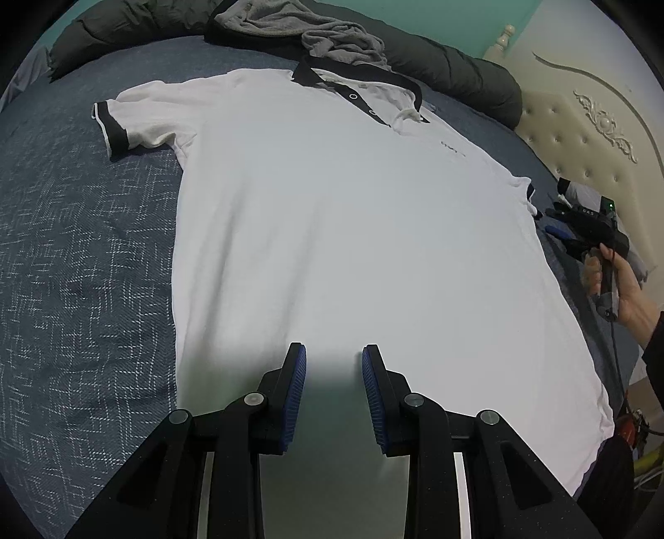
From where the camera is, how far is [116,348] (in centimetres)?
8.9

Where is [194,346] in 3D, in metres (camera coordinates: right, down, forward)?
(-0.064, 0.029, 0.104)

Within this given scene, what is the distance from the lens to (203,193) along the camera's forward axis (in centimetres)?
13.7

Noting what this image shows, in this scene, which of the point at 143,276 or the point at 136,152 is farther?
the point at 136,152

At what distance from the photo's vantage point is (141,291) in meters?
0.107

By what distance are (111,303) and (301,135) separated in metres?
0.193

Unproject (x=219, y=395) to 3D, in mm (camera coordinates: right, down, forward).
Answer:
(-51, 51, 101)

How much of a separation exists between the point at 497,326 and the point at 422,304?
7.9cm

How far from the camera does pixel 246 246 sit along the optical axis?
0.135 meters

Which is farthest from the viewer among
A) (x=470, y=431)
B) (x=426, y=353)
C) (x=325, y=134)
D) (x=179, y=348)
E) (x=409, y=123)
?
(x=409, y=123)

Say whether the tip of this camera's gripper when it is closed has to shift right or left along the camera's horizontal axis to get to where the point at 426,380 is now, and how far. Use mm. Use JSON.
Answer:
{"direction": "right", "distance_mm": 53}

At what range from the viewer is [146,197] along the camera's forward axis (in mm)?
129

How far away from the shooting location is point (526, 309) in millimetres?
198

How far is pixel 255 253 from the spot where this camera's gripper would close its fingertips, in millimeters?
66

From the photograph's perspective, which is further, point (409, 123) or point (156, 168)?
point (409, 123)

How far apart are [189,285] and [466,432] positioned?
5.23 inches

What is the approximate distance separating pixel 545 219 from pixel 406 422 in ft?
1.911

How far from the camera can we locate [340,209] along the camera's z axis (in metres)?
0.168

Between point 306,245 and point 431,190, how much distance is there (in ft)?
0.512

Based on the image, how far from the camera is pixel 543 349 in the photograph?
0.182 meters

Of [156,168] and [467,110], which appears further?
[467,110]

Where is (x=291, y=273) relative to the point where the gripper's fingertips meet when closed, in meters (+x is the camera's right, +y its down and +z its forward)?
(-0.022, -0.040, 0.005)

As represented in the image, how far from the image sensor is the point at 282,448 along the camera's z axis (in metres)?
0.065

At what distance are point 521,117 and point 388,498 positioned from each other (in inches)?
53.65

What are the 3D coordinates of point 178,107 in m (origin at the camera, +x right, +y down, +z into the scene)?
(-0.142, -0.162, 0.163)

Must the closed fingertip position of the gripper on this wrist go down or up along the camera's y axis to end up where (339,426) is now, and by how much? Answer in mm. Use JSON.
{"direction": "down", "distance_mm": 33}

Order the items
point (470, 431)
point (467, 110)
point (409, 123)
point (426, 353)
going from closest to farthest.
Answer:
point (470, 431)
point (426, 353)
point (409, 123)
point (467, 110)
